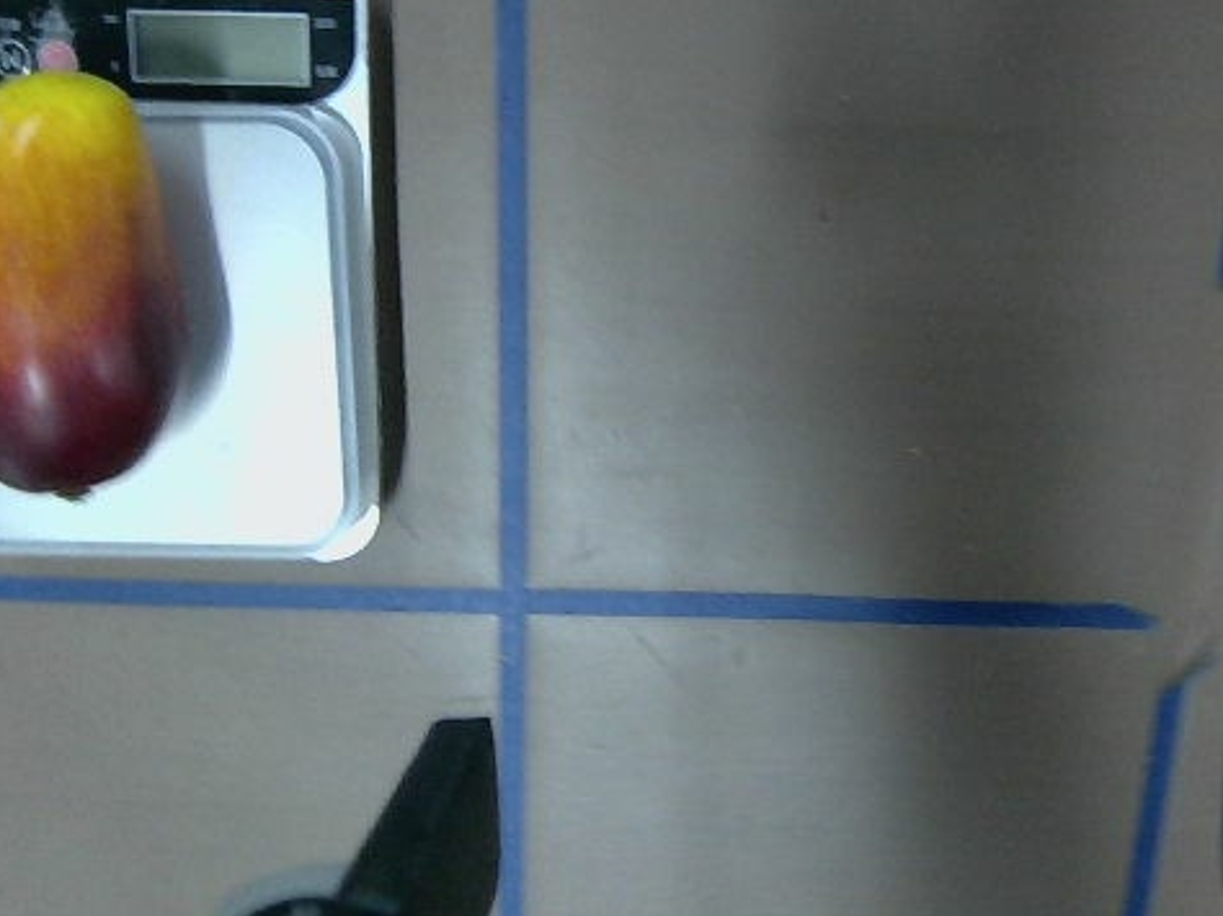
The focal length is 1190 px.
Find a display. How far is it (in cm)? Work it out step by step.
Location: (220, 50)
Edge pixels: (132, 49), (308, 49)
Span in pixels = 308 - 132 = 176 px
Real span ≈ 5.5 cm
Depth = focal length · real span / span in pixels = 1190 · 5.5 / 176 = 37.2 cm
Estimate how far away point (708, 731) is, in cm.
44.0
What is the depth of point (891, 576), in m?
0.427
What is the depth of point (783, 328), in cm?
41.0
